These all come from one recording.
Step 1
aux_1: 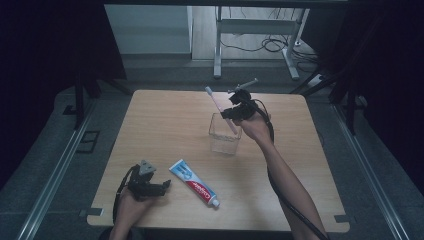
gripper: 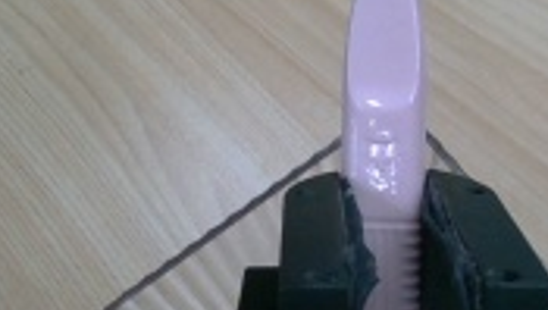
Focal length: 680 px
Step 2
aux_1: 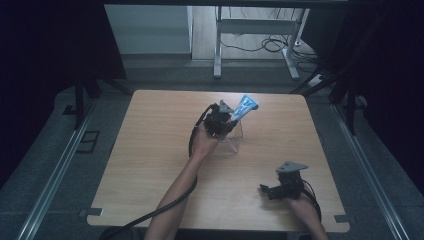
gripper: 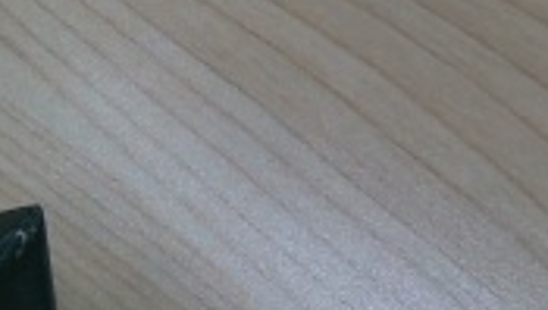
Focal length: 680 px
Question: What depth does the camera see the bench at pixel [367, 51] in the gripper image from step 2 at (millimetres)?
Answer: approx. 120 mm

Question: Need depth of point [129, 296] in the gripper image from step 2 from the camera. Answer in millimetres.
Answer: approx. 101 mm

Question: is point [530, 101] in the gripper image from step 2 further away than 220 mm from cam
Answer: no

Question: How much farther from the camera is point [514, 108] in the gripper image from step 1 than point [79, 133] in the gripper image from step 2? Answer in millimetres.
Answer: 171 mm

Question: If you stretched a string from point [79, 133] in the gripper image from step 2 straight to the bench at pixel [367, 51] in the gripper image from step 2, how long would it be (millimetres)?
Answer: approx. 51 mm

